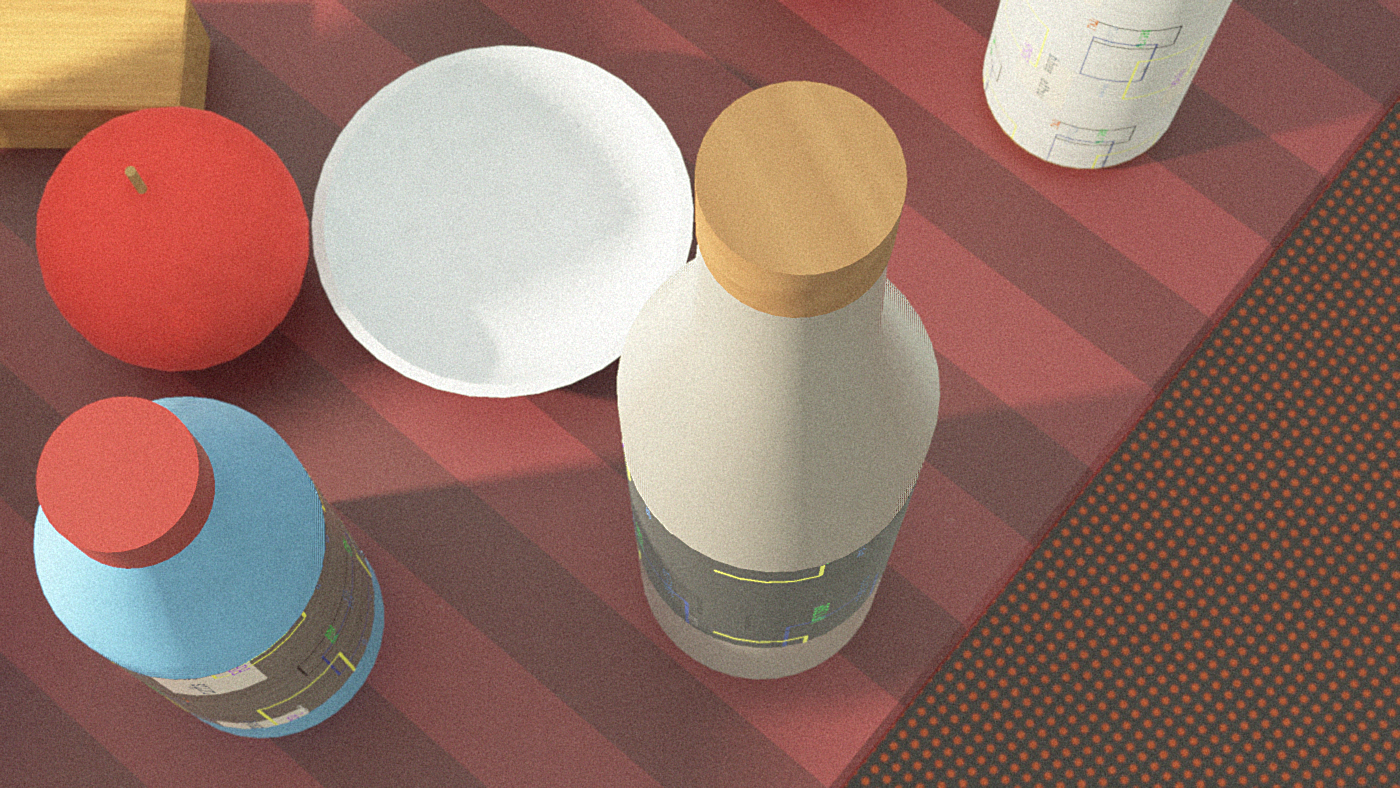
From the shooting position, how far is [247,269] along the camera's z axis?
1.554ft

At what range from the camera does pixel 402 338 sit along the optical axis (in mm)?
503

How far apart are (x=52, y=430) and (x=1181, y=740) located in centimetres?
77.5

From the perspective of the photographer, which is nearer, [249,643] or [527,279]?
[249,643]

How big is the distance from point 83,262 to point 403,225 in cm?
8.8

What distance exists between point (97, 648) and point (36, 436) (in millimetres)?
130

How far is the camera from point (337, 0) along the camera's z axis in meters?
0.550

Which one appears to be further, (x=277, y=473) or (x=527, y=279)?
(x=527, y=279)

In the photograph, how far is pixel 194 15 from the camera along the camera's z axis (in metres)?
0.529

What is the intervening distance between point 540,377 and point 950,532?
0.111 meters

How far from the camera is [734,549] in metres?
0.369

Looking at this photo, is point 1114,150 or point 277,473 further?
point 1114,150

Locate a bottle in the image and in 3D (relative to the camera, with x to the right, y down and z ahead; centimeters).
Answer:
(778, 389), at (1.3, -0.1, 32.2)

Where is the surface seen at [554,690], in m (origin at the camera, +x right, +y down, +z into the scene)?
(-0.036, 0.073, 0.490)

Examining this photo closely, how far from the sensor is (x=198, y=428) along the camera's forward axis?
394 mm

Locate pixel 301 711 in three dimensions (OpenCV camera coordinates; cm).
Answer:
(-9.4, 7.5, 46.8)

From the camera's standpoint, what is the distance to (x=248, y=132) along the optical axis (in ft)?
1.611

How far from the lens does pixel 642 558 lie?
0.452 meters
